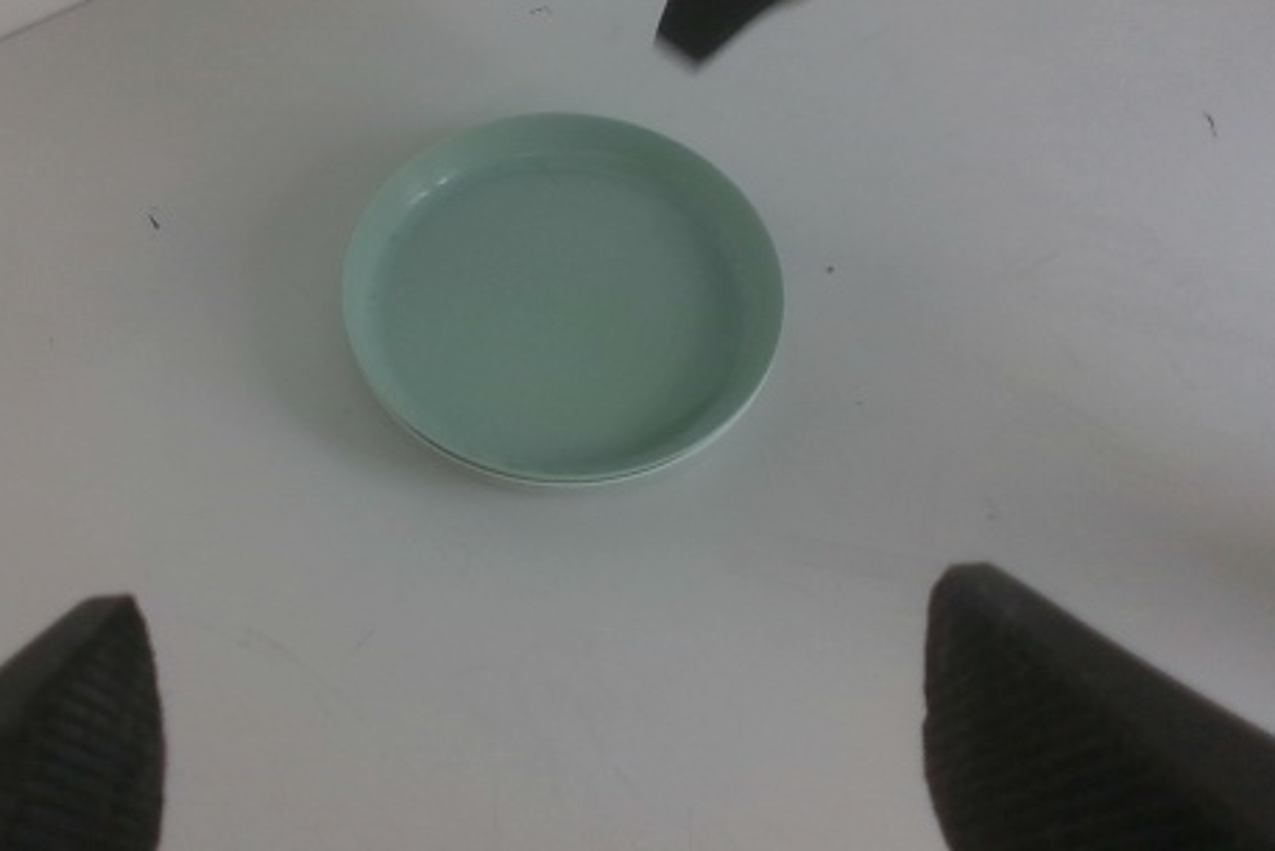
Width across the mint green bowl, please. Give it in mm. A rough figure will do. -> Close to 186 millimetres.
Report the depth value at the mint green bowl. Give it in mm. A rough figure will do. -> 558 millimetres.
